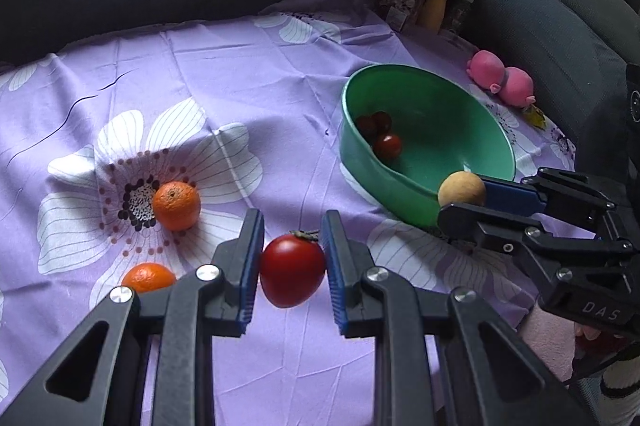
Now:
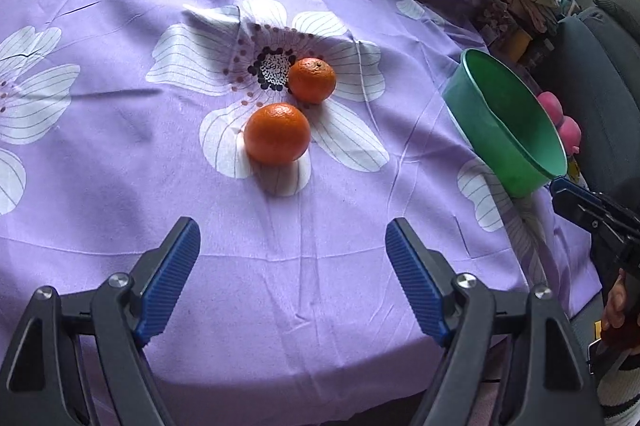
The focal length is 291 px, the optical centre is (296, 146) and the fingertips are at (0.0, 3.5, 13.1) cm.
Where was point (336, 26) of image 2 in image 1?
[195, 119]
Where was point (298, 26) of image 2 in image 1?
[153, 143]
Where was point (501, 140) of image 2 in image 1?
[406, 191]
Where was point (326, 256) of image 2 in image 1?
[225, 392]
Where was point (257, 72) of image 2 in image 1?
[128, 214]
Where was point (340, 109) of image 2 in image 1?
[218, 218]
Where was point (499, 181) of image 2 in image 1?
[423, 232]
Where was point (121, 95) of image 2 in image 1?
[29, 289]
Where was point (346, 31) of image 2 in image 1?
[204, 123]
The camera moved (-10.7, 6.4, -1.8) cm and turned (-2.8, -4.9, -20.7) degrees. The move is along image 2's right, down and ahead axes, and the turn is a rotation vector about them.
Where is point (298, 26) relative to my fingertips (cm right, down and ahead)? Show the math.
In image 1: (153, 143)
Lens distortion: too large to triangulate
Depth by eye ≈ 28.4 cm
Right of the camera ≈ 0.3 cm
Down from the camera ≈ -12.4 cm
From the fingertips = (right, down, depth) - fingertips = (0.3, -12.4, 28.4) - (0.0, 3.5, 13.1) = (0.3, -15.9, 15.3) cm
If I closed now, would that point be between the fingertips? no
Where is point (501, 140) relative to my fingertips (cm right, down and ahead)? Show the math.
In image 1: (406, 191)
Lens distortion: too large to triangulate
Depth by eye ≈ 22.7 cm
Right of the camera ≈ 19.5 cm
Down from the camera ≈ -0.5 cm
From the fingertips = (right, down, depth) - fingertips = (19.5, -0.5, 22.7) - (0.0, 3.5, 13.1) = (19.5, -4.0, 9.6) cm
If I closed now, would that point be between the fingertips? no
